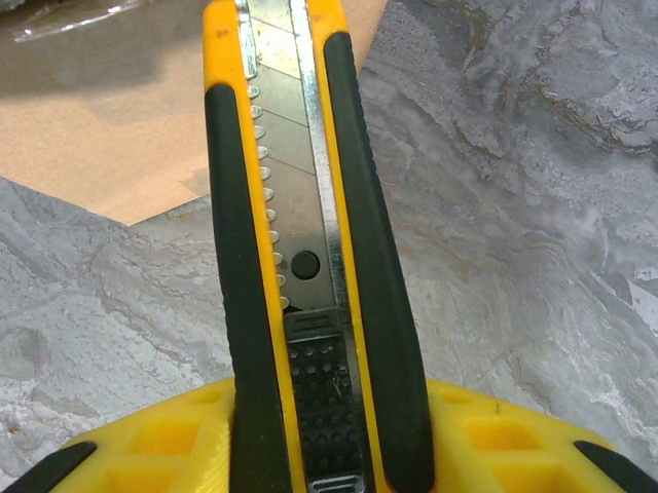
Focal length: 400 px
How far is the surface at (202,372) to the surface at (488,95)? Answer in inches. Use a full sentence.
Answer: The 3D distance between the surface at (202,372) and the surface at (488,95) comes to 10.1 in.
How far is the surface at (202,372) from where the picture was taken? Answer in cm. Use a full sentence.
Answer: In camera coordinates, the surface at (202,372) has a depth of 23.0 cm.
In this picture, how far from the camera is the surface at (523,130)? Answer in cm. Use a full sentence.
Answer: The surface at (523,130) is at a depth of 27.4 cm.
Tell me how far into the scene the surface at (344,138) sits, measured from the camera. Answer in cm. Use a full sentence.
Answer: The surface at (344,138) has a depth from the camera of 7.9 cm.
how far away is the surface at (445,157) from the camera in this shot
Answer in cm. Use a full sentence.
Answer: From where the picture was taken, the surface at (445,157) is about 26.4 cm away.
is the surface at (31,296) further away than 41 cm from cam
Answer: no
